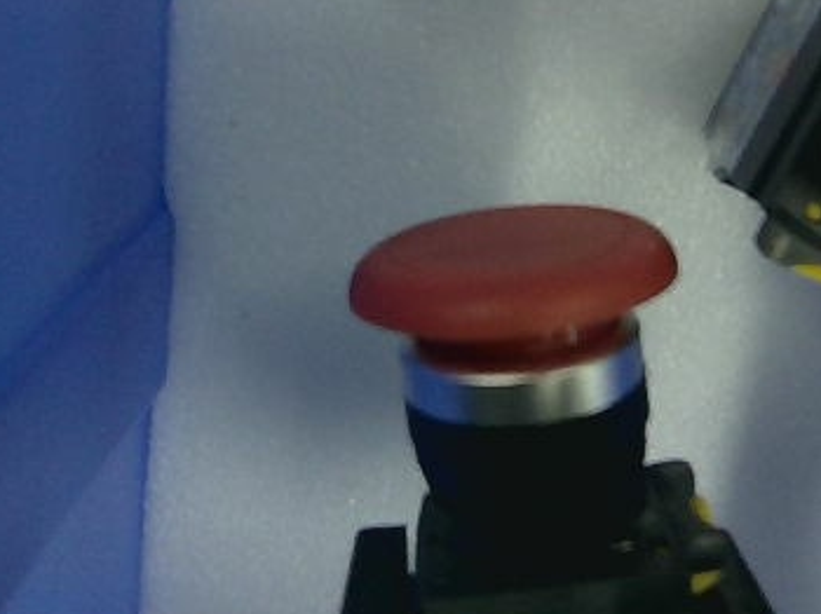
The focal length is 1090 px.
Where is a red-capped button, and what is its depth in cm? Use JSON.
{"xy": [543, 280], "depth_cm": 12.5}
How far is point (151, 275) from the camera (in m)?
0.174
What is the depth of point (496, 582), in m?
0.129
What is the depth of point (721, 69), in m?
0.172
